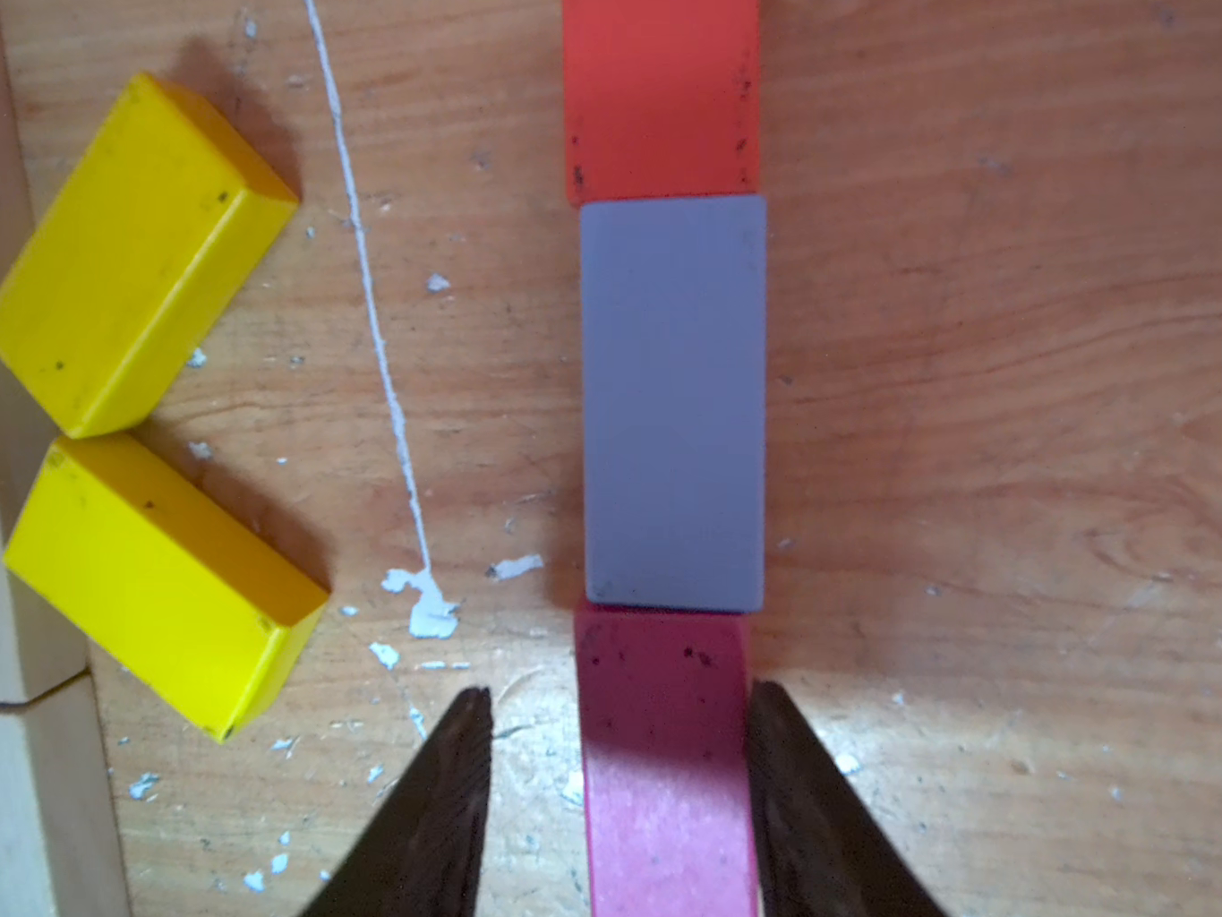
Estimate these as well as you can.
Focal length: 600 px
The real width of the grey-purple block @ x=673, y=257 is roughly 3 centimeters.
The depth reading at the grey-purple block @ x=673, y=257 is 9 centimeters.
